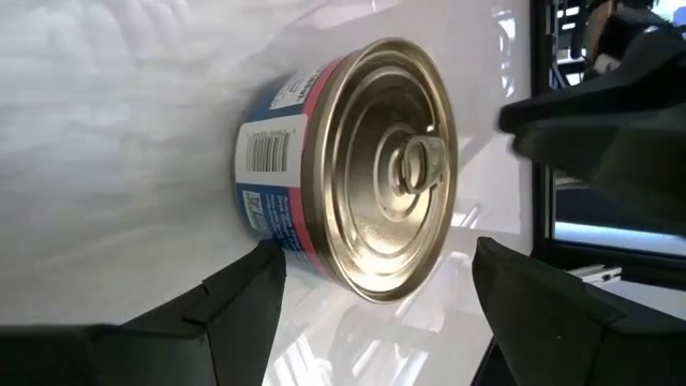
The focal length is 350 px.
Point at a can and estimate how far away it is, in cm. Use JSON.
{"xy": [346, 164], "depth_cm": 9.3}
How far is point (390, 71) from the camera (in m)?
0.105
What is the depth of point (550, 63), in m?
0.409
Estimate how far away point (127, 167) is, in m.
0.089
